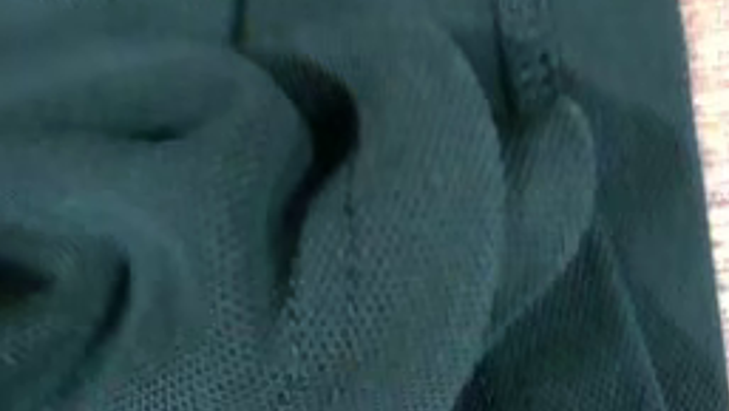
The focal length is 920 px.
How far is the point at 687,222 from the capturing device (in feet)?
0.358

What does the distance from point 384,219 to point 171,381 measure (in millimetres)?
29

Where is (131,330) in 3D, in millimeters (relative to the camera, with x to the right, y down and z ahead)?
(-27, 15, 105)

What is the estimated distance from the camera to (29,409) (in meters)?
0.108

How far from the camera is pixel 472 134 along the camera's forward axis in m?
0.100

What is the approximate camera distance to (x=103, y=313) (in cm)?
10.7

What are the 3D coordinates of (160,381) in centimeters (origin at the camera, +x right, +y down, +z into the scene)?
(-2.3, 2.0, 10.0)

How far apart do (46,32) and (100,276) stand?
0.030 m

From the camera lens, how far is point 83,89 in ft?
0.351

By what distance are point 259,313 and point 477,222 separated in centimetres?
2.5

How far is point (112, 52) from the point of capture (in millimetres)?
107

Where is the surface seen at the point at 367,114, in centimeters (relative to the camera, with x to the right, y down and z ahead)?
(0.0, -1.0, 10.3)

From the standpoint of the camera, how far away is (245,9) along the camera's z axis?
0.107 m

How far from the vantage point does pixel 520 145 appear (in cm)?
10.4

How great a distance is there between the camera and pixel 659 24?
0.107 meters

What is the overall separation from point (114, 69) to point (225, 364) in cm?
3.7

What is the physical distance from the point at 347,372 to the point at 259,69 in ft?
0.117

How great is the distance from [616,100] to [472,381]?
0.036 meters
